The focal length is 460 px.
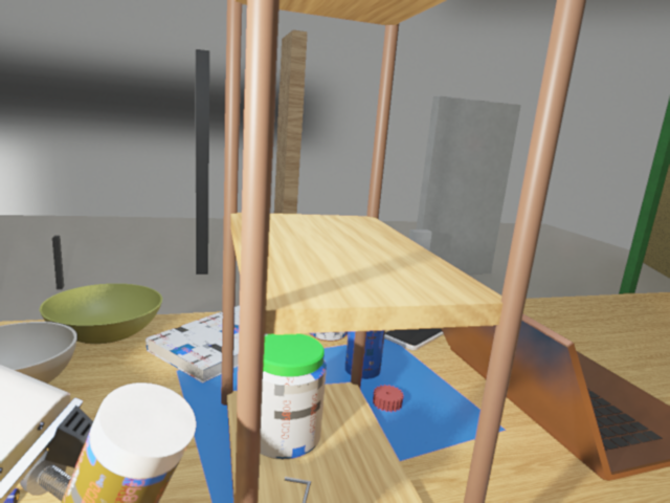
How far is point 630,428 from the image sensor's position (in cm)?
60.6

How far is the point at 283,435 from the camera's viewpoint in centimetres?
47.8

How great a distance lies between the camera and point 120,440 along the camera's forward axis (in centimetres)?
22.1

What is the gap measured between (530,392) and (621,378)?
25.9cm

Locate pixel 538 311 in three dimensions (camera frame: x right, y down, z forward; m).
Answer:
(0.458, 0.135, 1.032)

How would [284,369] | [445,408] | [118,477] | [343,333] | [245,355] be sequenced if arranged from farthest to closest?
[343,333] > [445,408] > [284,369] > [245,355] > [118,477]

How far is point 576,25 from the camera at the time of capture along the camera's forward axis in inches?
10.47

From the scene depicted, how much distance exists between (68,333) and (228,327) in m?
0.26

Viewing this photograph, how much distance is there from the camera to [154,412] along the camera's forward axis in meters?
0.24

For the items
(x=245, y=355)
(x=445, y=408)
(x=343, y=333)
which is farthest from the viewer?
(x=343, y=333)

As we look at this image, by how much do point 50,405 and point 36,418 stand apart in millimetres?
12

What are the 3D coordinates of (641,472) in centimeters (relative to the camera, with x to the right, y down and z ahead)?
(35.9, 25.8, 53.8)

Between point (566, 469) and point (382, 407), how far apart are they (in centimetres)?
22.8

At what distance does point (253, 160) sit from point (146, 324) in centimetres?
59.2

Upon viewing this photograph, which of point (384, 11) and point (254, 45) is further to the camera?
point (384, 11)

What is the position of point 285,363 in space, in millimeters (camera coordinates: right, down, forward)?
(-50, 113, 465)

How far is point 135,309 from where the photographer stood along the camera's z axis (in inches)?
32.55

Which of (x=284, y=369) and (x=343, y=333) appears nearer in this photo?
(x=284, y=369)

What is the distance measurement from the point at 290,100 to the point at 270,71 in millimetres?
2479

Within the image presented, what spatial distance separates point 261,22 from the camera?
8.80 inches

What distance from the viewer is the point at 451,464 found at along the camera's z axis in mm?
531

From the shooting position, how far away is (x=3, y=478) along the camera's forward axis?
24.8cm
